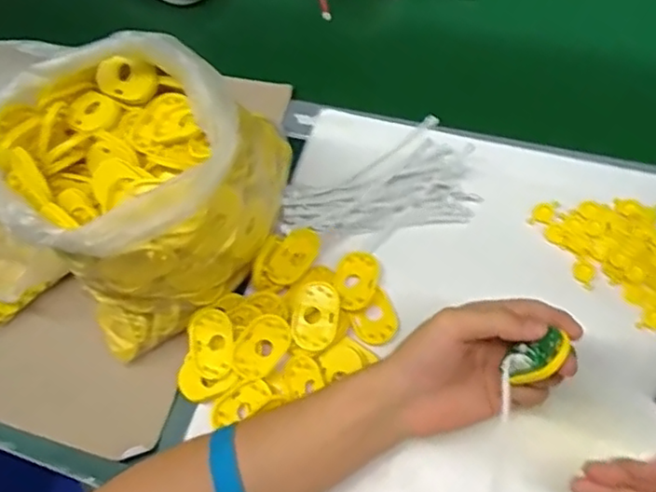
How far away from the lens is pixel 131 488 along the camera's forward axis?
437 millimetres

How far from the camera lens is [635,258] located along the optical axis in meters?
0.50

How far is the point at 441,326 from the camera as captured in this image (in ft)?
1.38

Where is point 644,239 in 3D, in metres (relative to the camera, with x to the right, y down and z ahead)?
(0.255, -0.006, 0.505)

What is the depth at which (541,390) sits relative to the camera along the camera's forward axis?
43.6 cm

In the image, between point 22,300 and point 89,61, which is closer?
point 89,61

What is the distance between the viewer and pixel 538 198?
0.54 m

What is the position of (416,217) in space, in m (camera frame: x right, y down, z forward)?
(0.076, -0.025, 0.547)

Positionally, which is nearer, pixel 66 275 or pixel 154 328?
pixel 154 328

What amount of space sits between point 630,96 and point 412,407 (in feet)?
2.02

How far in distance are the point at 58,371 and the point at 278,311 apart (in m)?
0.67

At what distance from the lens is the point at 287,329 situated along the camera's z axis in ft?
1.66

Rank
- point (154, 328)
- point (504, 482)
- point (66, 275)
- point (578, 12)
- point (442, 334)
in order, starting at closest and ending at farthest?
point (442, 334) < point (504, 482) < point (154, 328) < point (66, 275) < point (578, 12)

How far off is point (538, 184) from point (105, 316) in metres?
0.38

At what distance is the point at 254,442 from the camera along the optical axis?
44.3cm

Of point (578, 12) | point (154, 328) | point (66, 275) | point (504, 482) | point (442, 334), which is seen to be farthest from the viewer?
point (578, 12)

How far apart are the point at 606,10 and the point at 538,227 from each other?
16.84 inches

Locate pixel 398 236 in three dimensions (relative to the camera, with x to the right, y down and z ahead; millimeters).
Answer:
(61, -8, 550)

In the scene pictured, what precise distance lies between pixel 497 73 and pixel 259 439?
0.61 m

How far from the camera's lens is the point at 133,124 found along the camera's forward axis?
49.0 centimetres

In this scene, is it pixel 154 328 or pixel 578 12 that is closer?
pixel 154 328

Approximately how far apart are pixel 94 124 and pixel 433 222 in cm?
28.5

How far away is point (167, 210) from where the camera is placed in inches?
15.60
